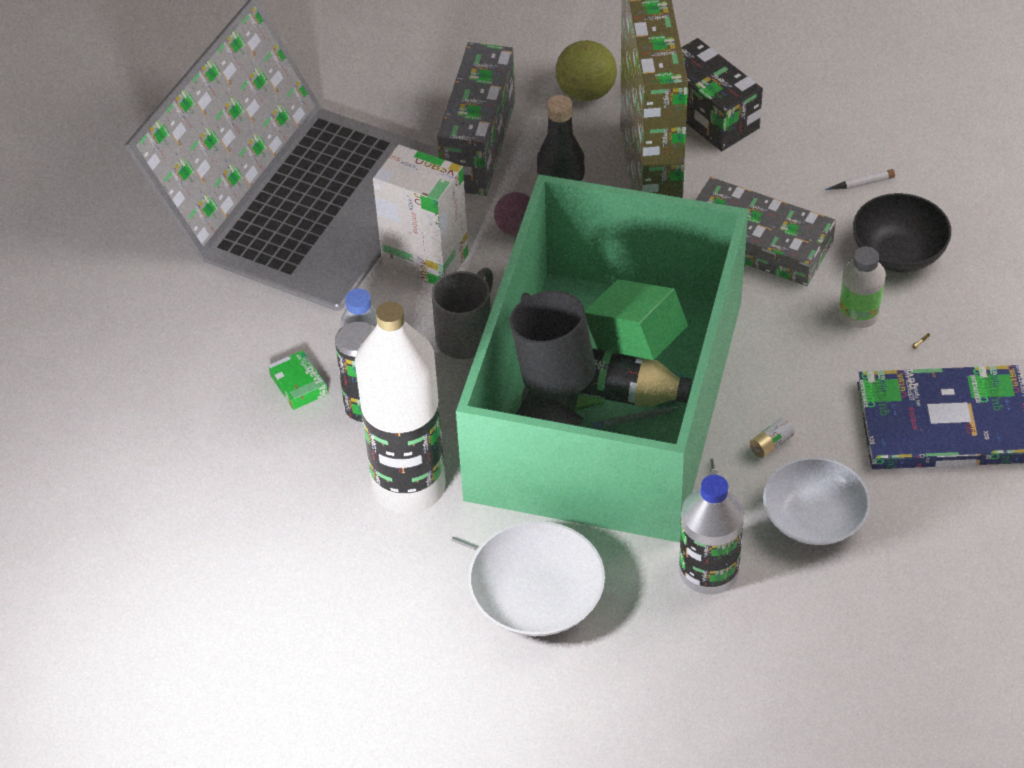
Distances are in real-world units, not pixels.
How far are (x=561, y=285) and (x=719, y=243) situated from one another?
22.5 cm

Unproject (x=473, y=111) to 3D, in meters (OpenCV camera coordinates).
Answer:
(-0.050, -0.354, 2.927)

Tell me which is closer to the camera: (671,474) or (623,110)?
(671,474)

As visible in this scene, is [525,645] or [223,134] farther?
[223,134]

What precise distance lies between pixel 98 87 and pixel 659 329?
0.967 meters

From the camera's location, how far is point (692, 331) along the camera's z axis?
9.206 feet

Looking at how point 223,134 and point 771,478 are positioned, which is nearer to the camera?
point 771,478

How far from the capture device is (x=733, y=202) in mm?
2889

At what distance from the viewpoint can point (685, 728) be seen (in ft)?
8.043

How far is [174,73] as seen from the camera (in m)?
3.137

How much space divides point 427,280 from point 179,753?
726 mm

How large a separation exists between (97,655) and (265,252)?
61.7 centimetres

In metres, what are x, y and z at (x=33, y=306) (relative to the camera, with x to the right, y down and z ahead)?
(-0.610, -0.099, 2.869)

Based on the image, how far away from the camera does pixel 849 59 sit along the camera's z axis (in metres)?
3.113

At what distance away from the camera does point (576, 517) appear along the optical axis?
103.20 inches

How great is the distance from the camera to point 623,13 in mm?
2859

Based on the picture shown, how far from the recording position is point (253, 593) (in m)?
2.580
